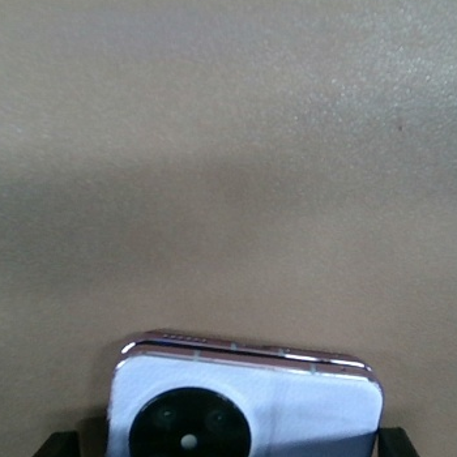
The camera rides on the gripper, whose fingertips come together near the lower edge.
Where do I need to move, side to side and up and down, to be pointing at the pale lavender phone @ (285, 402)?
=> 1.6cm right and 2.4cm up.
